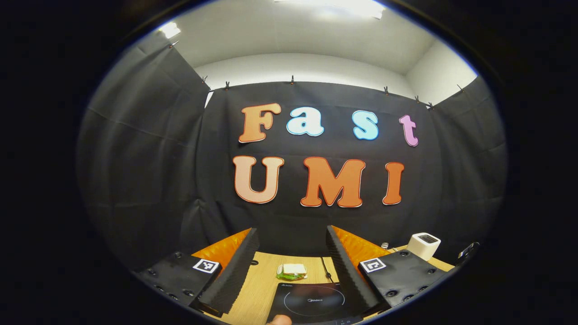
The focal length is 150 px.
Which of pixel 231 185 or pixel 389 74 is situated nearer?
pixel 231 185

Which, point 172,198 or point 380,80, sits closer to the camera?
point 172,198

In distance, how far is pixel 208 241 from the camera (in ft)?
2.170

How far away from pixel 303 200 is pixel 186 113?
96.3 cm

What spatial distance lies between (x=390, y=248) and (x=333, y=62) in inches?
74.35

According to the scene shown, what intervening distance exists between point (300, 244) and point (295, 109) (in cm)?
90.4

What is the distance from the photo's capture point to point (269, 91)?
923mm

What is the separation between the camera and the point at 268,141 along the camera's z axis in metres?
0.798

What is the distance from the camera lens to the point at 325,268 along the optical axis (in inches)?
19.85

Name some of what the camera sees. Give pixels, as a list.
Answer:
- cooktop (311, 302)

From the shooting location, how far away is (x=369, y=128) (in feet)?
2.387

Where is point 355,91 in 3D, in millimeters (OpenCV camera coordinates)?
(480, -588, 830)

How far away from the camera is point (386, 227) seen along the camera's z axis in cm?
65.3

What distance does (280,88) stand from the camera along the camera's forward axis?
92.0 cm

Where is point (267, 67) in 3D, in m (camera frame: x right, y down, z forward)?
(-0.220, -1.136, 1.155)

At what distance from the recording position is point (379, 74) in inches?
41.11

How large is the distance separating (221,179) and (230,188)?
0.089 metres

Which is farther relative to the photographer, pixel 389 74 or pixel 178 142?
pixel 389 74
